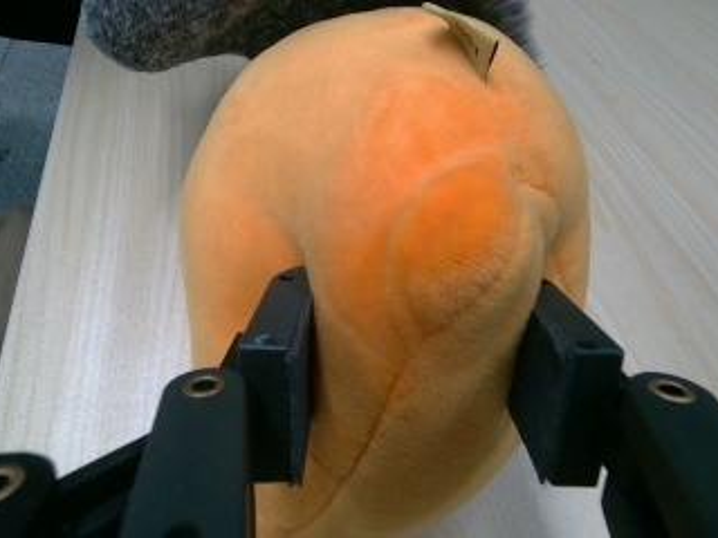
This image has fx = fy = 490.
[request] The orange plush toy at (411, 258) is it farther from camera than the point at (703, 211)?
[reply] No
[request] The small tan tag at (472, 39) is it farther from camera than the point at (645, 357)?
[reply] No
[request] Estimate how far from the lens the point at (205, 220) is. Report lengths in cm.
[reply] Roughly 10 centimetres
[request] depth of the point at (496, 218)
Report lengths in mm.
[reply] Roughly 70 millimetres
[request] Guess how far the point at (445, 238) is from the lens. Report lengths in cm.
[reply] Roughly 7 centimetres
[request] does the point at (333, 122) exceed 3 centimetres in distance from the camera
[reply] Yes
